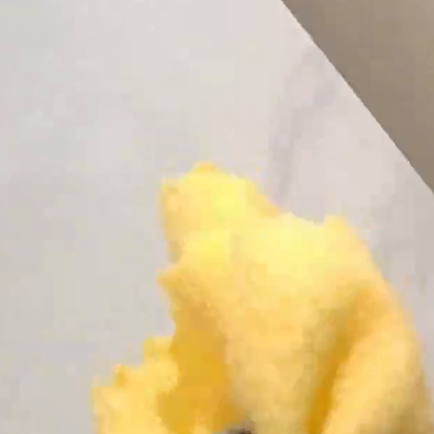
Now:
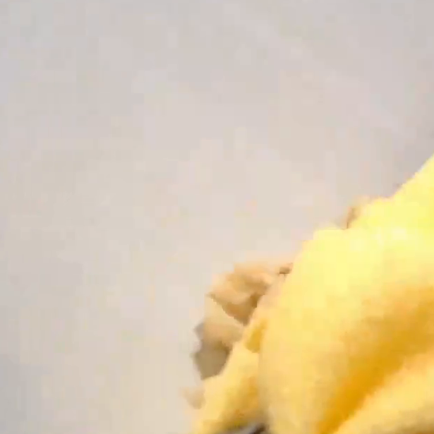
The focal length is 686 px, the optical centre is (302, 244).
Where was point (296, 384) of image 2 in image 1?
moved
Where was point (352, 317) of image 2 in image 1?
moved
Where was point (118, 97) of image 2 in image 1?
out of view
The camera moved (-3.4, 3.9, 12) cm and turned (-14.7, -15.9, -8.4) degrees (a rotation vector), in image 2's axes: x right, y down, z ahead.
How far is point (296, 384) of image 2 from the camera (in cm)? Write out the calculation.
Same point in image 1: it moved, so can't triangulate
Estimated depth ≈ 9.5 cm
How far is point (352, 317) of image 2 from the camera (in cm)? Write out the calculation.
Same point in image 1: it moved, so can't triangulate
Estimated depth ≈ 9.9 cm
